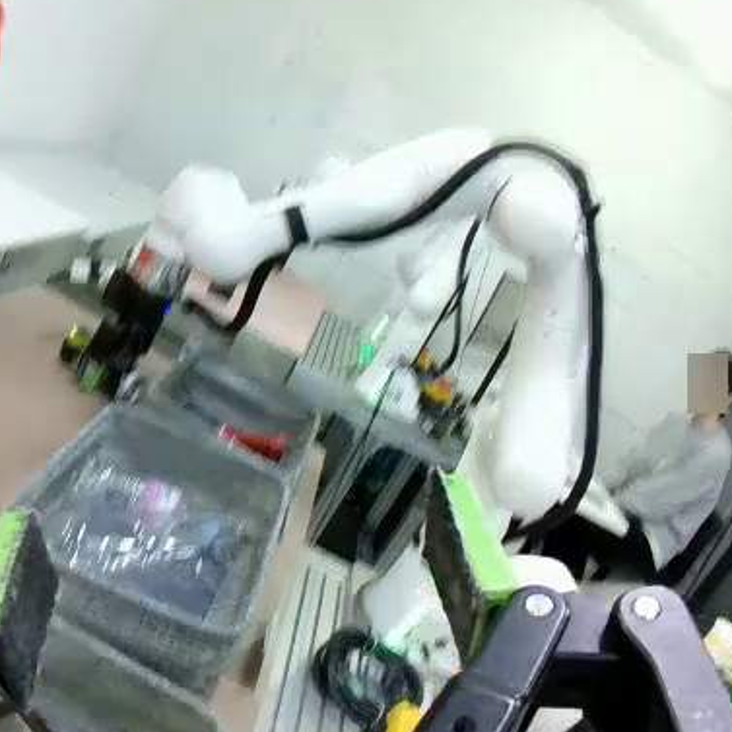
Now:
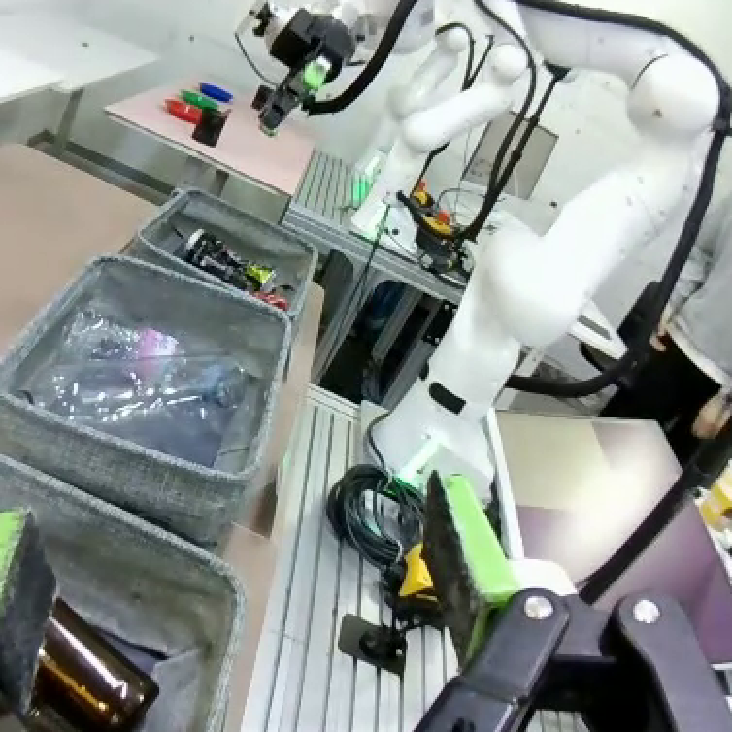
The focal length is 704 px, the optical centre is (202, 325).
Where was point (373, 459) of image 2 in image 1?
[360, 622]
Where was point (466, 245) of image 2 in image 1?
[467, 412]
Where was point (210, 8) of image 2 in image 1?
[236, 166]
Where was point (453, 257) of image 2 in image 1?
[453, 423]
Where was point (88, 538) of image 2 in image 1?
[83, 676]
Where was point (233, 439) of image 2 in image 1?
[226, 596]
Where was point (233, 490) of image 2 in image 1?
[223, 643]
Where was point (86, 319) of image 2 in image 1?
[95, 467]
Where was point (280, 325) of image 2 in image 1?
[279, 486]
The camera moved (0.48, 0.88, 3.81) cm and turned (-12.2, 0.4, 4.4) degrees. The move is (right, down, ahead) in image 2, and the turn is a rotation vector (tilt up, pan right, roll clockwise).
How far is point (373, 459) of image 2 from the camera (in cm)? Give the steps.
Match in image 1: (360, 622)
Lens distortion: too large to triangulate
Estimated depth ≈ 103.3 cm
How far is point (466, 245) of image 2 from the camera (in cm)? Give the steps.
Match in image 1: (467, 412)
Lens distortion: too large to triangulate
Estimated depth ≈ 209.5 cm
